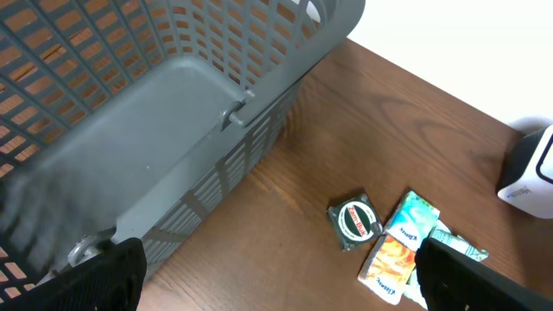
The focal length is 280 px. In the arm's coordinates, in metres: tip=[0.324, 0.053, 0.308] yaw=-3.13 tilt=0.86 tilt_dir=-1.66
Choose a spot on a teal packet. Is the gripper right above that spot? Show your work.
Teal packet: at (411, 223)
Going straight down, the gripper lands at: (251, 270)
Gap right in the image ≈ 0.225 m
Gap up in the image ≈ 0.063 m
Image right, in the arm's axes = (cos(yaw), sin(yaw)) = (cos(-3.13), sin(-3.13)) = (-1.000, -0.012)
Image up, in the arm's axes = (-sin(yaw), cos(yaw)) = (0.012, -1.000)
Move = gap right * image right + gap up * image up = 0.225 * (-1.000, -0.012) + 0.063 * (0.012, -1.000) = (-0.224, -0.066) m
Goal = tip + move = (0.324, 0.053) + (-0.224, -0.066) = (0.100, -0.013) m
Length of the move = sqrt((-0.224)^2 + (-0.066)^2) = 0.234 m
Lined up (within 0.02 m)? 0.234 >= 0.02, so no
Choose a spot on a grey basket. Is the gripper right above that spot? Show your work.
Grey basket: at (149, 82)
Going straight down, the gripper lands at: (251, 270)
Gap right in the image ≈ -0.177 m
Gap up in the image ≈ 0.277 m
Image right, in the arm's axes = (cos(yaw), sin(yaw)) = (cos(-3.13), sin(-3.13)) = (-1.000, -0.012)
Image up, in the arm's axes = (-sin(yaw), cos(yaw)) = (0.012, -1.000)
Move = gap right * image right + gap up * image up = -0.177 * (-1.000, -0.012) + 0.277 * (0.012, -1.000) = (0.180, -0.275) m
Goal = tip + move = (0.324, 0.053) + (0.180, -0.275) = (0.504, -0.222) m
Length of the move = sqrt(0.180^2 + (-0.275)^2) = 0.329 m
Lined up (within 0.02 m)? 0.329 >= 0.02, so no
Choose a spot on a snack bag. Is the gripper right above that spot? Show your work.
Snack bag: at (389, 266)
Going straight down, the gripper lands at: (251, 270)
Gap right in the image ≈ 0.184 m
Gap up in the image ≈ 0.006 m
Image right, in the arm's axes = (cos(yaw), sin(yaw)) = (cos(-3.13), sin(-3.13)) = (-1.000, -0.012)
Image up, in the arm's axes = (-sin(yaw), cos(yaw)) = (0.012, -1.000)
Move = gap right * image right + gap up * image up = 0.184 * (-1.000, -0.012) + 0.006 * (0.012, -1.000) = (-0.184, -0.008) m
Goal = tip + move = (0.324, 0.053) + (-0.184, -0.008) = (0.140, 0.045) m
Length of the move = sqrt((-0.184)^2 + (-0.008)^2) = 0.184 m
Lined up (within 0.02 m)? 0.184 >= 0.02, so no
